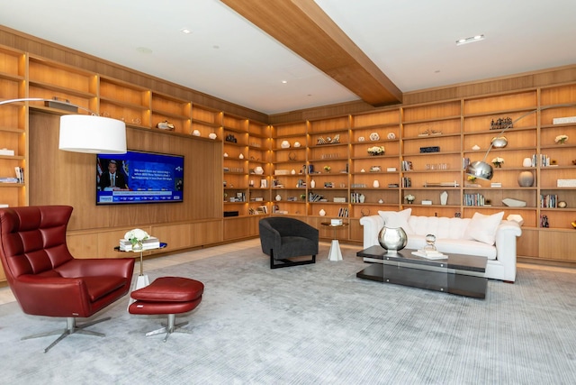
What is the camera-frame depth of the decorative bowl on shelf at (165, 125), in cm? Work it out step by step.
Edges: (156, 125), (174, 126)
True size across the view ≈ 34.7 cm
Size in the image = sqrt((174 - 156)^2 + (126 - 125)^2) = 18 px
Focal length ≈ 330 px
Depth = focal length * true size / size in the image = 330 * 34.7 / 18 = 636.2 cm
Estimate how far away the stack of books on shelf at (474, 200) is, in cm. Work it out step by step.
Edges: (463, 199), (485, 199)
True size across the view ≈ 40.6 cm
Size in the image = 485 - 463 = 22 px
Depth = focal length * true size / size in the image = 330 * 40.6 / 22 = 609.0 cm
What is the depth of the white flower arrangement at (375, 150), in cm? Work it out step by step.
Edges: (367, 151), (385, 150)
True size across the view ≈ 39.9 cm
Size in the image = sqrt((385 - 367)^2 + (151 - 150)^2) = 18 px
Depth = focal length * true size / size in the image = 330 * 39.9 / 18 = 731.5 cm
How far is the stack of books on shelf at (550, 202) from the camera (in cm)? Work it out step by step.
Edges: (540, 201), (558, 201)
True size across the view ≈ 30.1 cm
Size in the image = 558 - 540 = 18 px
Depth = focal length * true size / size in the image = 330 * 30.1 / 18 = 551.8 cm
